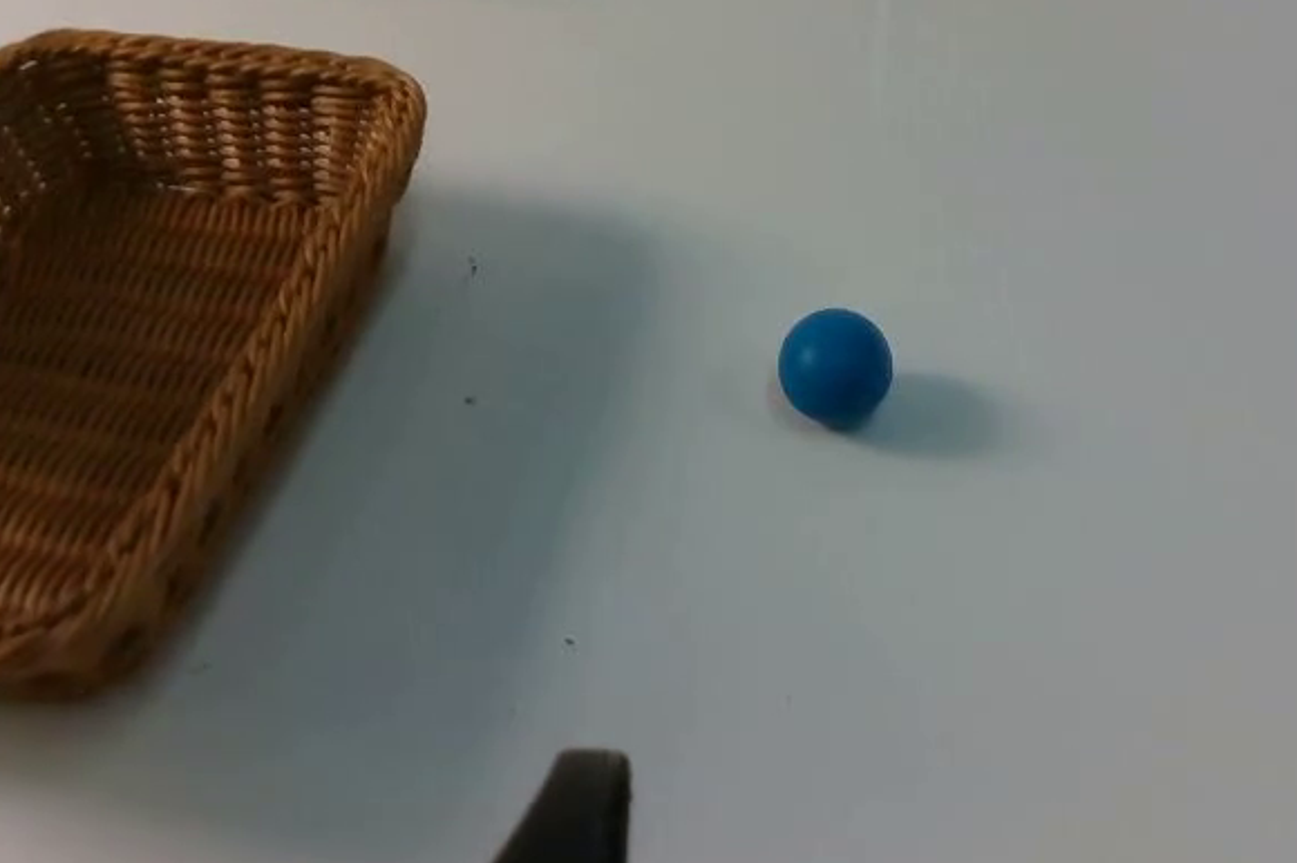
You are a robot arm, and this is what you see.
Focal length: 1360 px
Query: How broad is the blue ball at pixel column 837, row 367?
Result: Roughly 4.0 cm.
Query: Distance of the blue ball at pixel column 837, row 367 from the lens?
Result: It's about 48.2 cm away.
